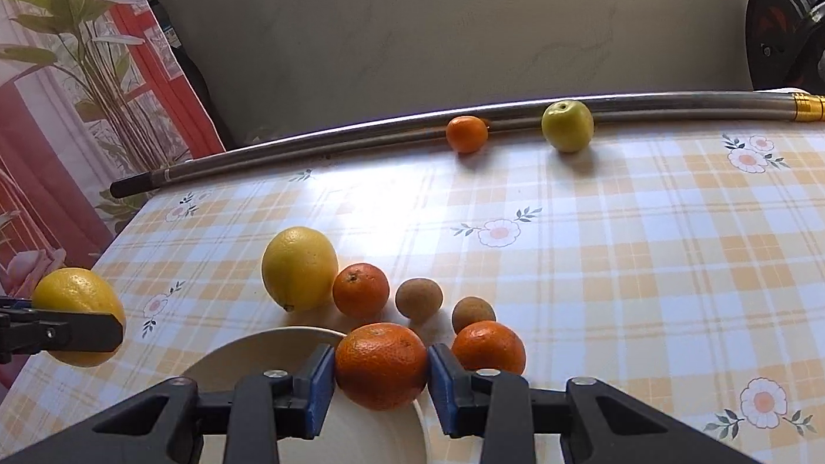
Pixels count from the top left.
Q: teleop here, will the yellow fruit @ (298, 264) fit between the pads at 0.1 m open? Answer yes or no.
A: yes
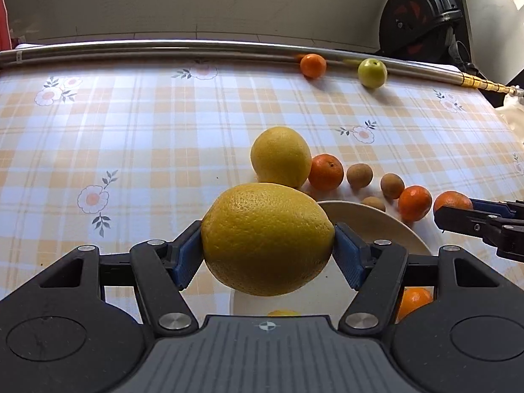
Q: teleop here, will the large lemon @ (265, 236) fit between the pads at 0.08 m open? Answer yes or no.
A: yes
